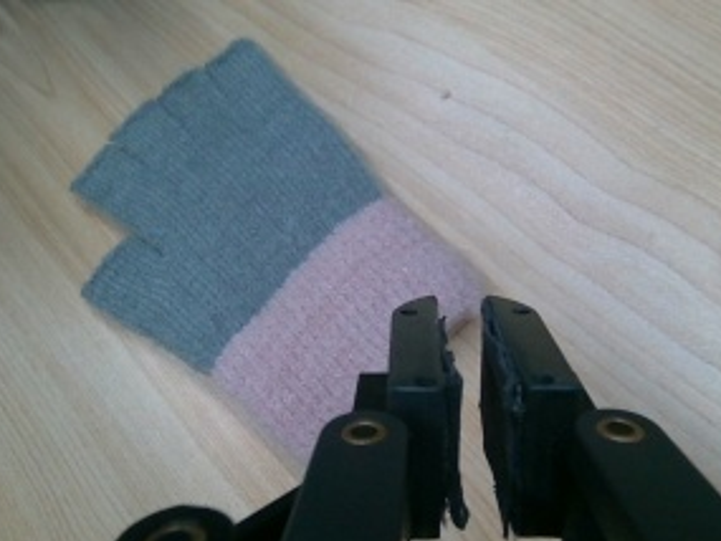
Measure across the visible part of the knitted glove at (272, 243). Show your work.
Actual size: about 9.0 cm
Opposite edges: (164, 348), (358, 162)
Apparent size = sqrt((358 - 164)^2 + (348 - 162)^2) = 269 px
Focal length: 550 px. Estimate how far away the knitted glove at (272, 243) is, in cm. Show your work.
Depth = focal length * actual size / apparent size = 550 * 9.0 / 269 = 18.4 cm
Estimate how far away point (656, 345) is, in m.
0.173
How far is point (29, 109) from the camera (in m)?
0.232
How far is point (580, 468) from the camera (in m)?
0.069
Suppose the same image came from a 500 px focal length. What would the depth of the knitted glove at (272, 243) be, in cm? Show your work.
Depth = focal length * actual size / apparent size = 500 * 9.0 / 269 = 16.7 cm
